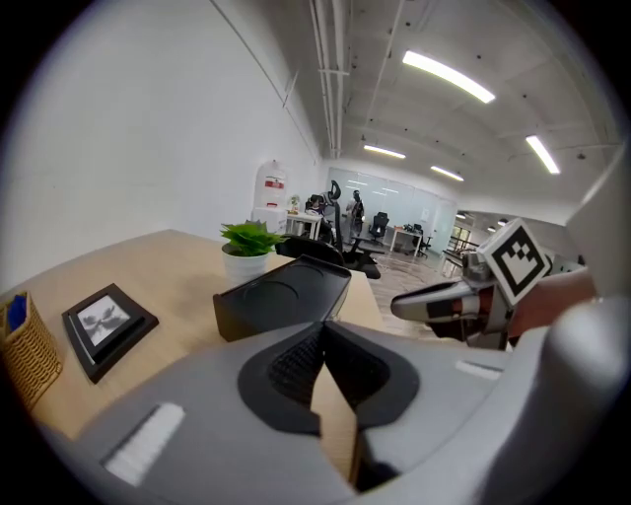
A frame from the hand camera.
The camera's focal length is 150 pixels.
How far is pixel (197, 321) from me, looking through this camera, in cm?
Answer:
about 19.8 centimetres
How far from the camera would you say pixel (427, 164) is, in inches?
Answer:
about 142.8 inches
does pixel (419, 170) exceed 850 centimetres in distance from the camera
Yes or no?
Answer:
no
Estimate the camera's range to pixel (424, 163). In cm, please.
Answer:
about 364.7 centimetres
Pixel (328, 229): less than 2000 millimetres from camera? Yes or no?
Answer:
no
